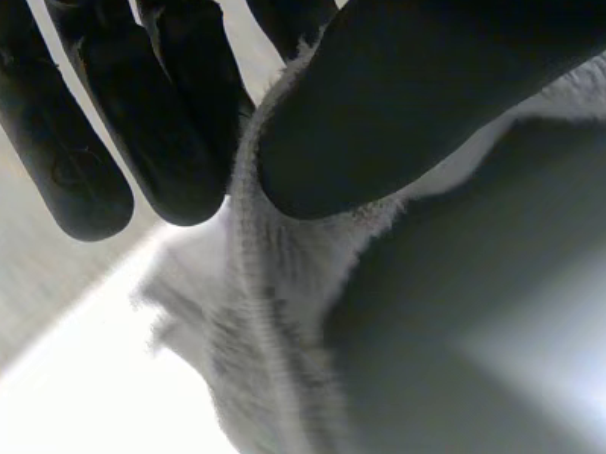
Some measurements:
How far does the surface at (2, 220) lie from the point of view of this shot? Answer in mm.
569 mm
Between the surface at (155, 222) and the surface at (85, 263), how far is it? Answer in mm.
85 mm
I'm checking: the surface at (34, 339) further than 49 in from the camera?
no
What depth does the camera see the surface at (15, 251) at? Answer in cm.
58.0 cm
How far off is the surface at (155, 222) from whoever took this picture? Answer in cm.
63.4 cm
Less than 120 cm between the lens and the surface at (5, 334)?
yes
